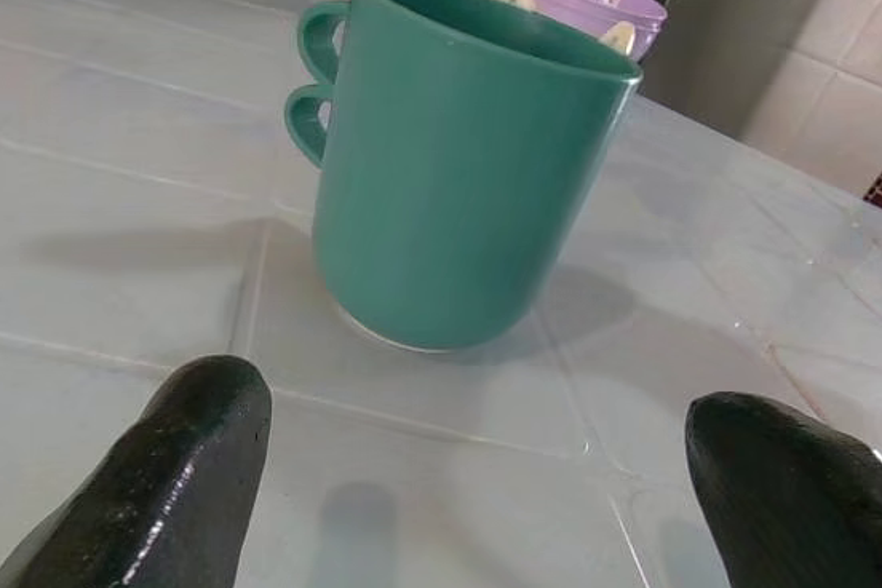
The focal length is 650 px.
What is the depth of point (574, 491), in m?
0.18
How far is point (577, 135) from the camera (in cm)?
16.5
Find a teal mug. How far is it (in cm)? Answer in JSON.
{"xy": [452, 160], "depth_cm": 16.3}
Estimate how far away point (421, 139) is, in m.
0.16
